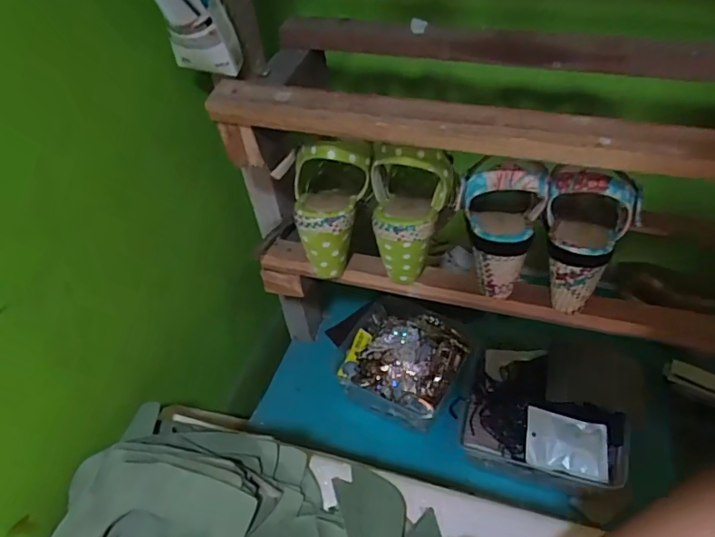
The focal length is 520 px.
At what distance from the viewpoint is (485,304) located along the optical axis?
54.3 cm

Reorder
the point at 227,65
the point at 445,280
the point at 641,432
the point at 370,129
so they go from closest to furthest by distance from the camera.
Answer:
the point at 370,129 → the point at 227,65 → the point at 445,280 → the point at 641,432

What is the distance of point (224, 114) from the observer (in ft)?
1.57

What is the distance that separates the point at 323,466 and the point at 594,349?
40.8 cm

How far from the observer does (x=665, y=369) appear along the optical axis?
69.1 centimetres

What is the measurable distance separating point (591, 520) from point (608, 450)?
8.4cm

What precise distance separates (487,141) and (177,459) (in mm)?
385

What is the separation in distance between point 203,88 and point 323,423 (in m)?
0.45

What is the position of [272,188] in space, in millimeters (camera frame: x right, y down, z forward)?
(-98, -93, 616)

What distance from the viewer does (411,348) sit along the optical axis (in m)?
0.70

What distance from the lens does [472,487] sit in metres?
0.64

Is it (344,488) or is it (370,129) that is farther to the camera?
(344,488)

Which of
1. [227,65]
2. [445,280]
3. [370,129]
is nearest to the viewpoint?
[370,129]

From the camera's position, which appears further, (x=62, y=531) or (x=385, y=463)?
(x=385, y=463)

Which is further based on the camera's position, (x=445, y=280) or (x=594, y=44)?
(x=445, y=280)

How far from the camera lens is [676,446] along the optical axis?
2.147 feet

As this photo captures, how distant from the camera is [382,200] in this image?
543 mm

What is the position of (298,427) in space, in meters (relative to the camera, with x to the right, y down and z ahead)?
(-0.078, 0.215, 0.713)

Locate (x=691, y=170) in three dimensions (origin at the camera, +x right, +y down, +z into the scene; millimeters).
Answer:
(246, -73, 368)

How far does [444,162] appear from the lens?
19.47 inches

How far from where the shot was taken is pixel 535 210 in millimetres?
494

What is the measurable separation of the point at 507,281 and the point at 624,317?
0.12 meters
